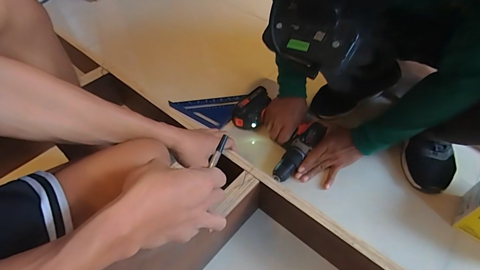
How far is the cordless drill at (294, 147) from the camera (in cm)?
72.6
